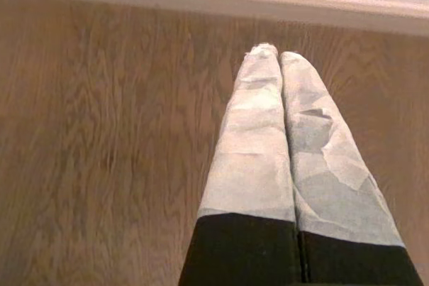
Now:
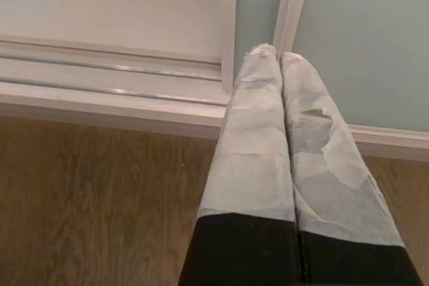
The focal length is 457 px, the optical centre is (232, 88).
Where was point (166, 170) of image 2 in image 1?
[175, 41]
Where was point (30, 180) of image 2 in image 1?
[48, 49]
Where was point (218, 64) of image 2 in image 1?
out of view
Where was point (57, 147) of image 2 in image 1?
[71, 20]
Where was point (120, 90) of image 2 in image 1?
out of view
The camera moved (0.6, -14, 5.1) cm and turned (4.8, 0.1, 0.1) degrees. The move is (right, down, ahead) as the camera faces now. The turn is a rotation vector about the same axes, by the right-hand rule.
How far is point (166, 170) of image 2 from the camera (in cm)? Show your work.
Same point in image 1: (175, 41)
Lens distortion: small
Corrected for the turn = (175, 41) rotated by (-4.8, -0.1, -0.1) degrees = (174, 80)
Shift in y = 80 - 170 = -90 px
Pixels from centre = 80 - 88 = -8 px
Depth = (focal length * move down - pixels from centre * move ahead) / shift = (457 * (-14) - (-8) * 5.1) / (-90) = (-6398 - (-40.8)) / (-90) = -6357.2 / (-90) = 70.6 cm
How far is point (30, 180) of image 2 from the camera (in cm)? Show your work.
Same point in image 1: (48, 49)
Lens distortion: small
Corrected for the turn = (48, 49) rotated by (-4.8, -0.1, -0.1) degrees = (48, 88)
Shift in y = 88 - 180 = -92 px
Pixels from centre = 88 - 88 = 0 px
Depth = (focal length * move down - pixels from centre * move ahead) / shift = (457 * (-14) - 0 * 5.1) / (-92) = (-6398 - 0) / (-92) = -6398 / (-92) = 69.5 cm
